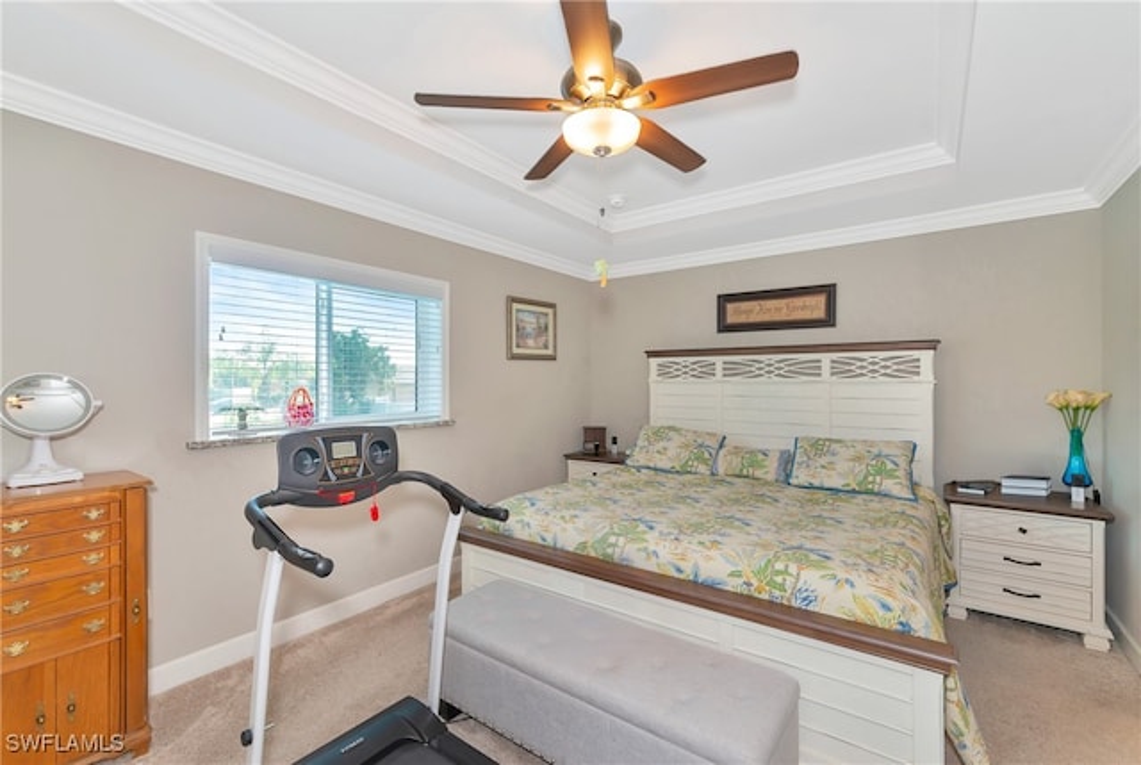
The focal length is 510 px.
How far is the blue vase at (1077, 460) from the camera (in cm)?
286.7
